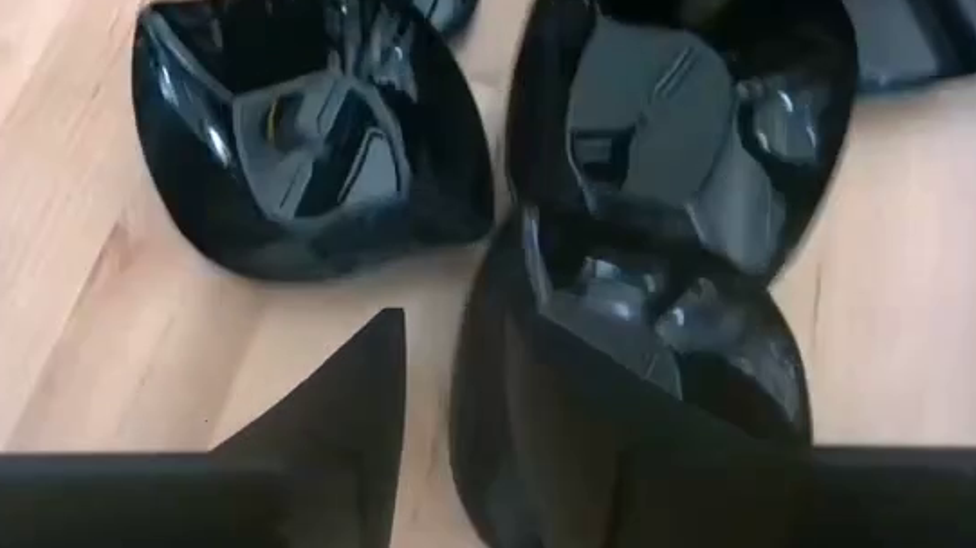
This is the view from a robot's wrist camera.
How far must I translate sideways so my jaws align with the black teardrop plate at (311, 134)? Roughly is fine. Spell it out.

Left: thirty-four millimetres

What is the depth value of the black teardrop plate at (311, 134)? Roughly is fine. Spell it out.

One hundred forty-four millimetres

